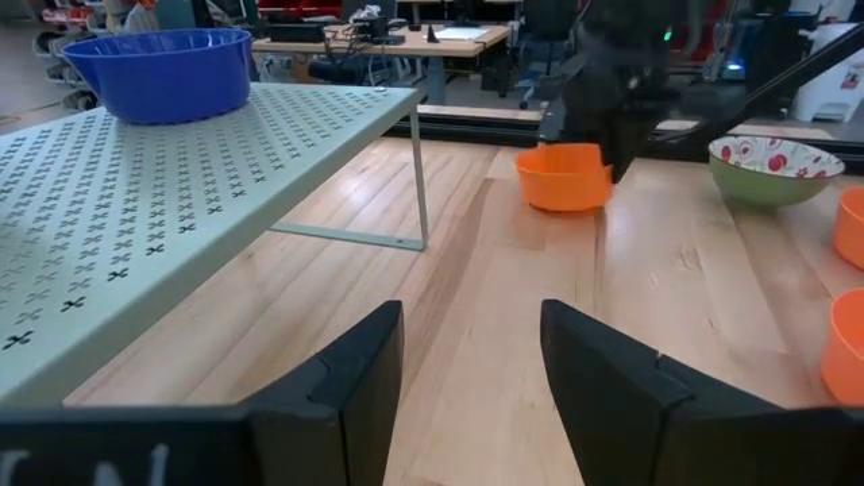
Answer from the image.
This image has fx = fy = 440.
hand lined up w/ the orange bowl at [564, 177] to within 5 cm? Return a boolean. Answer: False
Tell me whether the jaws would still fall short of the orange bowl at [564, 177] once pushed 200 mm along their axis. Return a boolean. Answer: True
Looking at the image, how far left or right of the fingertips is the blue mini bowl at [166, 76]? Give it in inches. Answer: Left 7.1 in.
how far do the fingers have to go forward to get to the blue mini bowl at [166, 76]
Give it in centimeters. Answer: Roughly 19.8 cm.
